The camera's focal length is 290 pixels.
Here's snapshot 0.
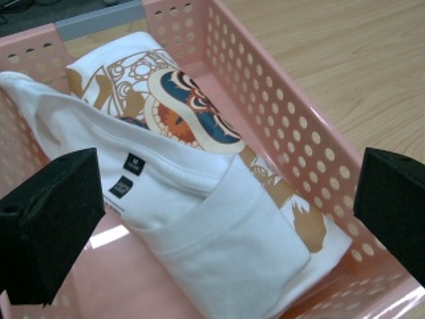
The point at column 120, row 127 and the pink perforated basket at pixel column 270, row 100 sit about 12.1 cm from each other.
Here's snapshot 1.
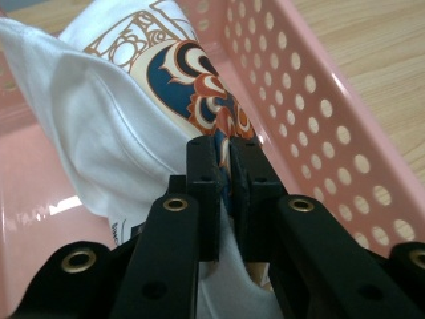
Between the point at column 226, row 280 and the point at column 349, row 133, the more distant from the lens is the point at column 349, row 133.
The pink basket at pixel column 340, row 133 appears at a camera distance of 13.5 cm.
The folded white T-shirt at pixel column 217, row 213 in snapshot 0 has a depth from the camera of 18.1 cm.
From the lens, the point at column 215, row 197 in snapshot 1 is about 8.1 cm away.
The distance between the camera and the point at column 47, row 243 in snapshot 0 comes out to 6.7 cm.
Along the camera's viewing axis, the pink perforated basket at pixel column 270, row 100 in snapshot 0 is 23.7 cm out.
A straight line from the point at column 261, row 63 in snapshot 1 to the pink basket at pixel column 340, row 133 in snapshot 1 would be 7.5 cm long.
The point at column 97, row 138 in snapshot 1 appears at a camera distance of 13.8 cm.
